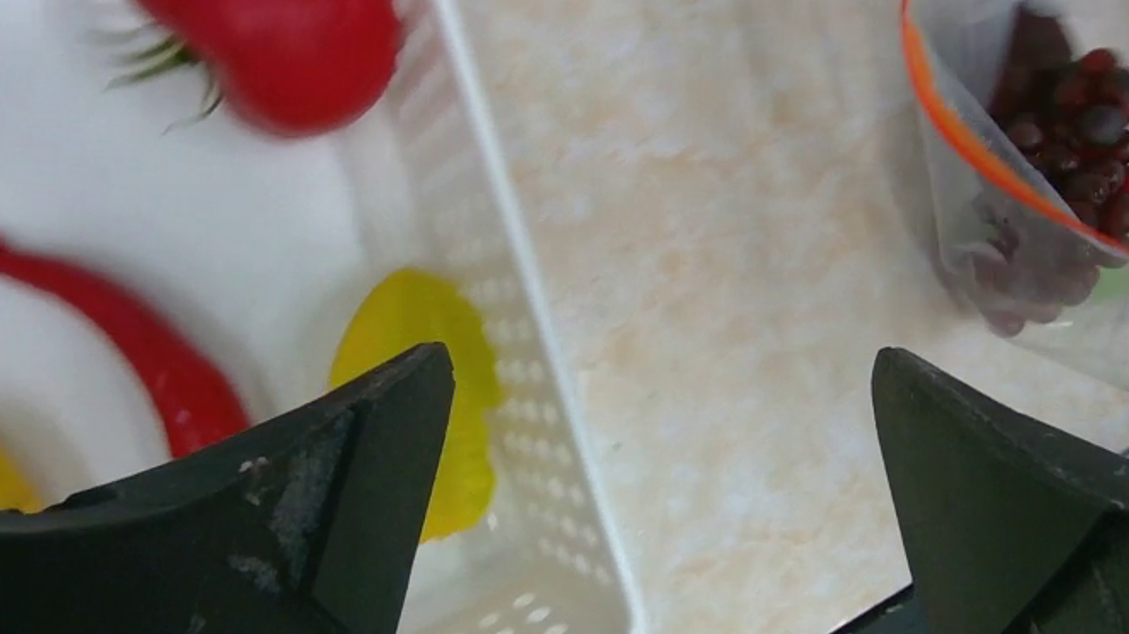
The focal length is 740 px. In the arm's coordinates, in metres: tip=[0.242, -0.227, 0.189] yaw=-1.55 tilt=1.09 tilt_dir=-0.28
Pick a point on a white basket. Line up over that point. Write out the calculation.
White basket: pixel (381, 196)
Going straight down, the gripper lands at: (471, 373)
Error right in the picture ≈ -0.030 m
Error up in the picture ≈ 0.070 m
Picture right, in the arm's axes = (cos(yaw), sin(yaw)) = (cos(-1.55), sin(-1.55)) = (0.021, -1.000)
Picture up, in the arm's axes = (-sin(yaw), cos(yaw)) = (1.000, 0.021)
Move = error right * picture right + error up * picture up = -0.030 * (0.021, -1.000) + 0.070 * (1.000, 0.021) = (0.069, 0.031) m
Target = tip + move = (0.242, -0.227) + (0.069, 0.031) = (0.311, -0.196) m
Distance to move = sqrt(0.069^2 + 0.031^2) = 0.076 m
Lined up before moving (within 0.02 m)? 0.076 >= 0.02, so no
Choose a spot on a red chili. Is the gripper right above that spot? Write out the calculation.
Red chili: pixel (191, 391)
Going straight down, the gripper lands at: (471, 373)
Error right in the picture ≈ -0.088 m
Error up in the picture ≈ -0.007 m
Picture right, in the arm's axes = (cos(yaw), sin(yaw)) = (cos(-1.55), sin(-1.55)) = (0.021, -1.000)
Picture up, in the arm's axes = (-sin(yaw), cos(yaw)) = (1.000, 0.021)
Move = error right * picture right + error up * picture up = -0.088 * (0.021, -1.000) + (-0.007) * (1.000, 0.021) = (-0.009, 0.088) m
Target = tip + move = (0.242, -0.227) + (-0.009, 0.088) = (0.233, -0.139) m
Distance to move = sqrt((-0.009)^2 + 0.088^2) = 0.088 m
Lined up (within 0.02 m)? 0.088 >= 0.02, so no
